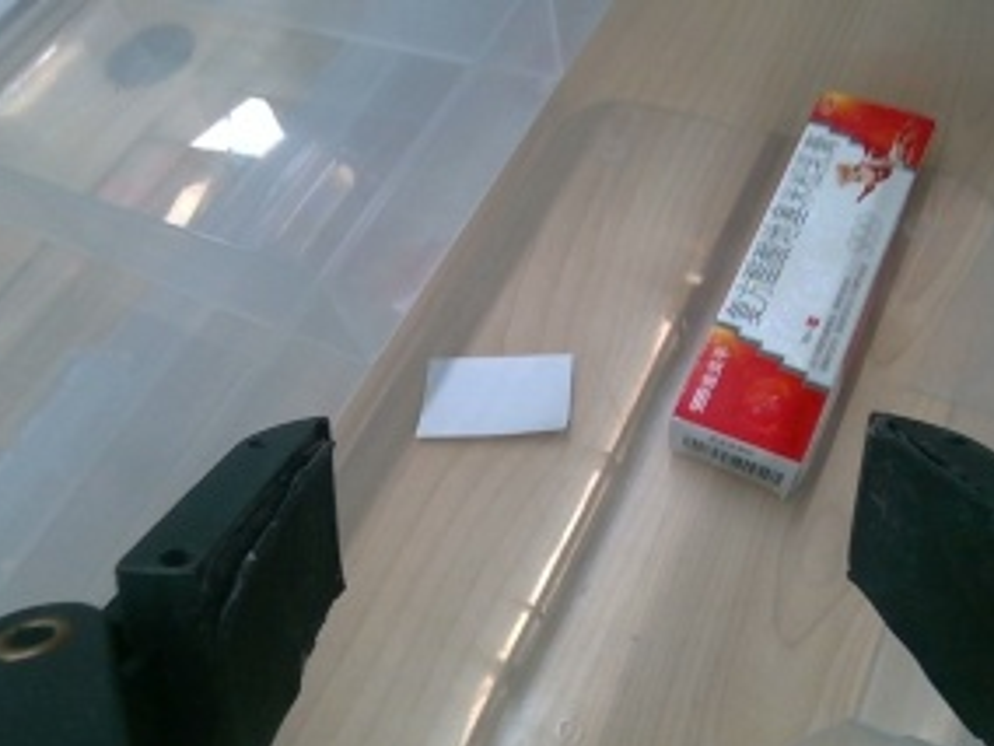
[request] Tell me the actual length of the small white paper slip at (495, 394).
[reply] That's around 5 centimeters.
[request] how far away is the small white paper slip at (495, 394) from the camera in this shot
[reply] 26 centimeters, roughly.
